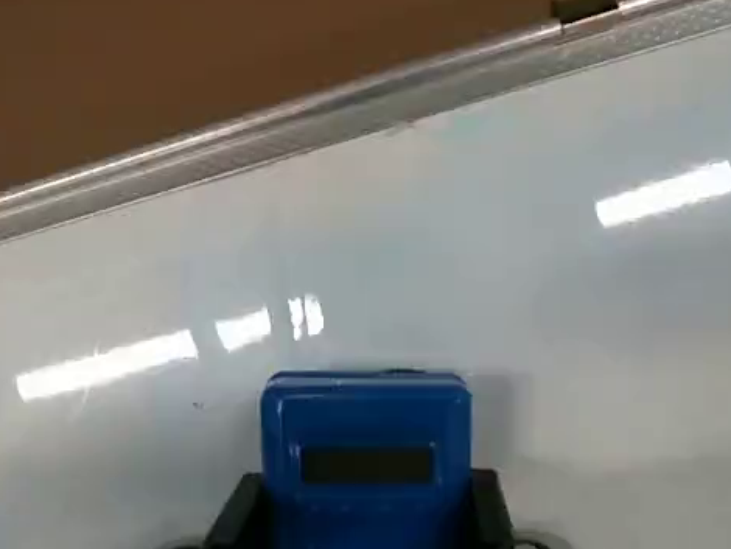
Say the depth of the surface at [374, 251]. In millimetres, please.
Around 177 mm.

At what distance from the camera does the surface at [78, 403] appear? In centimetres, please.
Roughly 19.3 cm.

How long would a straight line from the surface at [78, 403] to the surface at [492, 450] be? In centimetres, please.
Looks like 12.8 cm.

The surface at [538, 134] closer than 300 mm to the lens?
Yes

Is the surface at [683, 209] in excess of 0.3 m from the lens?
No

